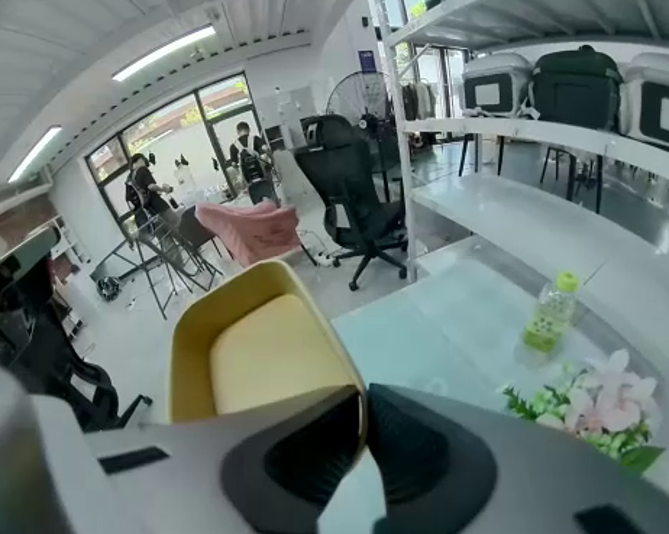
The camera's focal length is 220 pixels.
| the yellow container at <262, 352> depth estimate | 0.16 m |
| point <310, 201> depth value | 3.71 m |
| point <388, 240> depth from viewpoint | 1.76 m |
| depth to point <291, 366> | 0.15 m |
| nearer the camera, point <416, 125> or point <387, 314> | Point <387, 314> |
| proximity winner point <255, 97> vs point <388, 249> | Point <388, 249> |
| 3D dist point <388, 240> to the yellow container at <262, 352> | 1.70 m |
